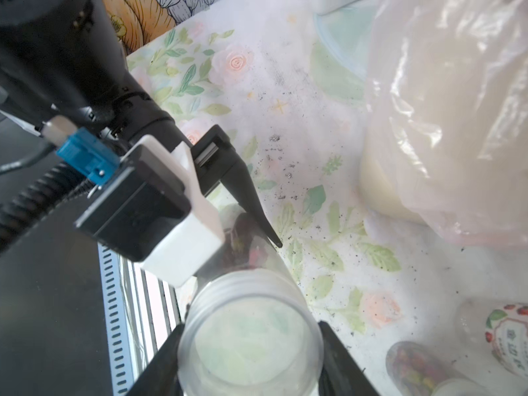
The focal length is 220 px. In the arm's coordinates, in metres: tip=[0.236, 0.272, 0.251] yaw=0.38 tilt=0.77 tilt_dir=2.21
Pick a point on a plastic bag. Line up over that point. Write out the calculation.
Plastic bag: pixel (469, 87)
Where the gripper would land: (250, 333)
Error right in the image: about 0.090 m
Error up in the image: about 0.089 m
Image right, in the arm's axes = (cos(yaw), sin(yaw)) = (cos(0.38), sin(0.38)) = (0.929, 0.371)
Image up, in the arm's axes = (-sin(yaw), cos(yaw)) = (-0.371, 0.929)
Move = error right * image right + error up * image up = 0.090 * (0.929, 0.371) + 0.089 * (-0.371, 0.929) = (0.051, 0.116) m
New position = tip + move = (0.236, 0.272) + (0.051, 0.116) = (0.287, 0.388) m
Distance to move = sqrt(0.051^2 + 0.116^2) = 0.127 m
Lined up before the move (within 0.02 m)? 0.127 >= 0.02, so no
